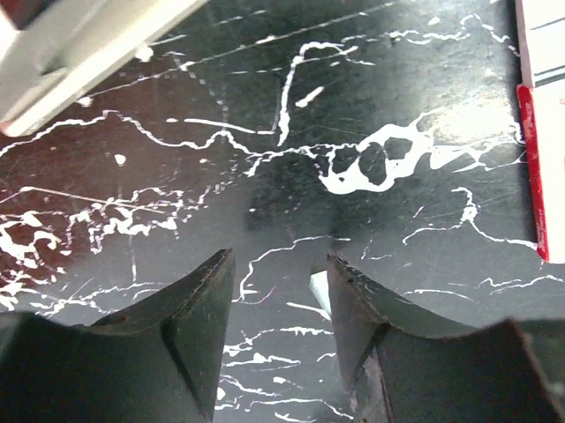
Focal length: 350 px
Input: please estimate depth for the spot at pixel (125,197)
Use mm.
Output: 164 mm
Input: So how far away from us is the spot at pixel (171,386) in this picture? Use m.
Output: 0.069 m
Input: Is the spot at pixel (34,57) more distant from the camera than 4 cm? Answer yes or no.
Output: yes
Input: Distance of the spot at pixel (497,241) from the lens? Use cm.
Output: 14.0 cm
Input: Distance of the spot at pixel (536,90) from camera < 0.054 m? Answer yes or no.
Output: no
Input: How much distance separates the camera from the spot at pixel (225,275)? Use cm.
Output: 13.1 cm
